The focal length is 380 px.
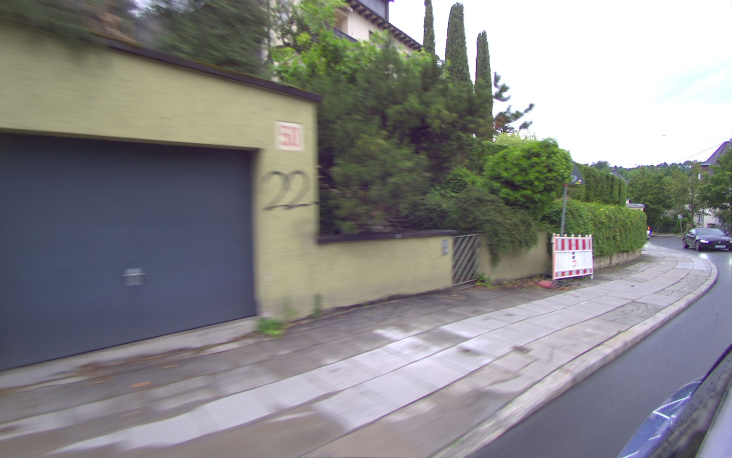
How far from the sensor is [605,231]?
445 inches

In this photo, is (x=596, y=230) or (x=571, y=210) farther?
(x=596, y=230)

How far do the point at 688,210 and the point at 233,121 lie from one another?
56.9 metres

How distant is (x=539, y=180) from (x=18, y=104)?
8126 mm

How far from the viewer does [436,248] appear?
684 centimetres

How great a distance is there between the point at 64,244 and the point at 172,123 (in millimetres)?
1545

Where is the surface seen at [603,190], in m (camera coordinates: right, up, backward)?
(8.91, 1.22, -13.90)

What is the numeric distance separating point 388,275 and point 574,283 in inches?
195

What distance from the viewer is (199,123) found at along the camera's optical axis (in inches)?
164

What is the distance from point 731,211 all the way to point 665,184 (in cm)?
890

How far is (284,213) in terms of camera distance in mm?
4887

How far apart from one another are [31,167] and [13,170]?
0.43 feet

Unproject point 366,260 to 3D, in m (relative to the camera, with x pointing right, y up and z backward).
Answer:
(0.09, -0.54, -5.80)

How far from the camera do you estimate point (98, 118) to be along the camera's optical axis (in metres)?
3.58

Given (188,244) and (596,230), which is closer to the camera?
(188,244)

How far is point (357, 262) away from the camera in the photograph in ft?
18.7

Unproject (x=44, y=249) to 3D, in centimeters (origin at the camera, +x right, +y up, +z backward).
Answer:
(-302, -23, -361)

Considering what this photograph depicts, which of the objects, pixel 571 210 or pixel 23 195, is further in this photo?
pixel 571 210

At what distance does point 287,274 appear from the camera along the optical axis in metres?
4.94

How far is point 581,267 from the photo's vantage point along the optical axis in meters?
9.16

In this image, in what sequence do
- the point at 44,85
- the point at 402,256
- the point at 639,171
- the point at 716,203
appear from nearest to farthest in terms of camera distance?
the point at 44,85, the point at 402,256, the point at 716,203, the point at 639,171

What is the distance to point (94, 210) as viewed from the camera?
12.7ft

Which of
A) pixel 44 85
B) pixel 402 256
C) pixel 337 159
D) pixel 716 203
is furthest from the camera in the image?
pixel 716 203
